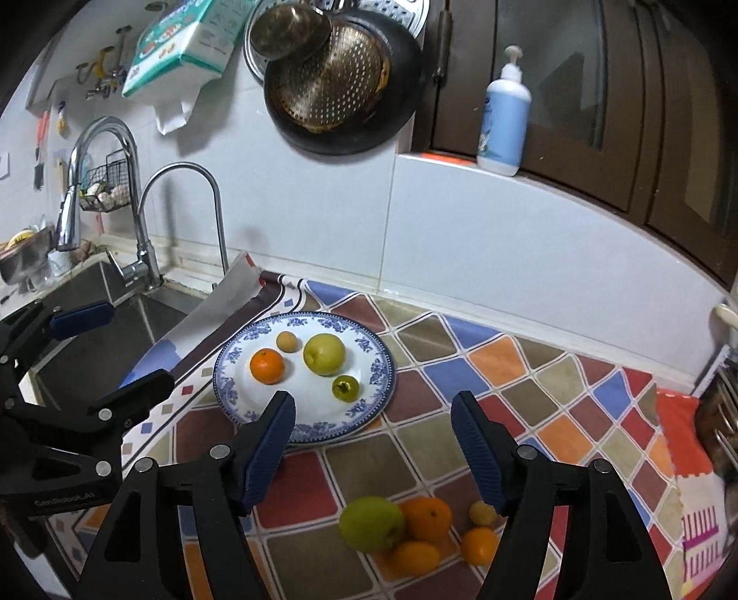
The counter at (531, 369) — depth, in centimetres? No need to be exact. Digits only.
37
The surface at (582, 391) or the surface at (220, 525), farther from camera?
surface at (582, 391)
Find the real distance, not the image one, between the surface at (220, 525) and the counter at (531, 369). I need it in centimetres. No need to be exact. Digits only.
42
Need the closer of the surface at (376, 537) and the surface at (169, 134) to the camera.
surface at (376, 537)
